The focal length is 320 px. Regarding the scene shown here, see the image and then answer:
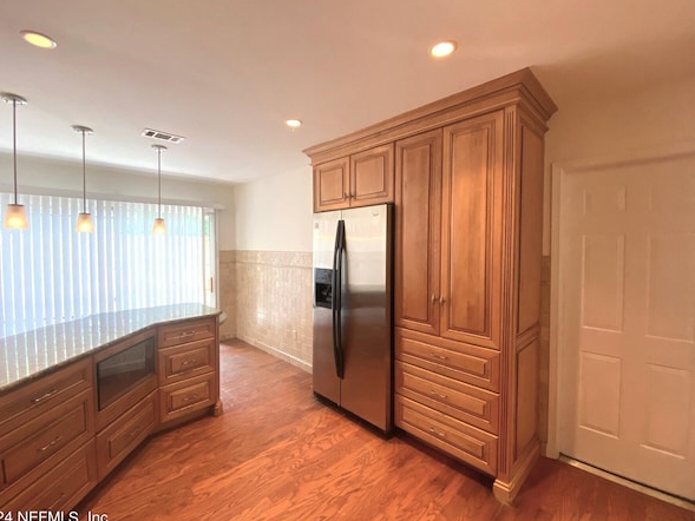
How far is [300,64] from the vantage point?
171 cm

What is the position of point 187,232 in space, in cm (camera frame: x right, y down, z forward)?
(-238, -41, 470)

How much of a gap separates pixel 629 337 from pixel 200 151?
12.8ft

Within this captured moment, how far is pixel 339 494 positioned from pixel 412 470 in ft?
1.80

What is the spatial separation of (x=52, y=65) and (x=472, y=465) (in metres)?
3.38

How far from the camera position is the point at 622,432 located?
214 centimetres

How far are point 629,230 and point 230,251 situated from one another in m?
4.88

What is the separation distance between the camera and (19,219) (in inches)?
84.9

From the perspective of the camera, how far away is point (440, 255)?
2206 millimetres

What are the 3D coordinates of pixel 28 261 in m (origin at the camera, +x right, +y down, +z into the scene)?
(-3.46, 0.01, 3.41)

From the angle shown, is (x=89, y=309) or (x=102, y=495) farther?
(x=89, y=309)

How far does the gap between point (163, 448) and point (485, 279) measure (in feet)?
8.68

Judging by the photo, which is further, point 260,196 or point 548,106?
point 260,196

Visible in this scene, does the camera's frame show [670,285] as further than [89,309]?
No

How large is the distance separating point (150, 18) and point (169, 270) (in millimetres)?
3799

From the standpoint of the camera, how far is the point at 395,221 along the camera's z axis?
247cm

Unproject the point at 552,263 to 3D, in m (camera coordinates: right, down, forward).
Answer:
(1.45, 0.02, 2.30)

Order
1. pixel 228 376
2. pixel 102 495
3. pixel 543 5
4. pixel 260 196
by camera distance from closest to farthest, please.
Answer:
pixel 543 5
pixel 102 495
pixel 228 376
pixel 260 196

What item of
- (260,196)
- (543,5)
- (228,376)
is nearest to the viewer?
(543,5)

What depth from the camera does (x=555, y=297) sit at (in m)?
2.31

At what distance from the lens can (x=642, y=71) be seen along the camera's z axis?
5.84ft

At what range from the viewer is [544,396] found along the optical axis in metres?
2.34

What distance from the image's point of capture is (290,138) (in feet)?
9.50
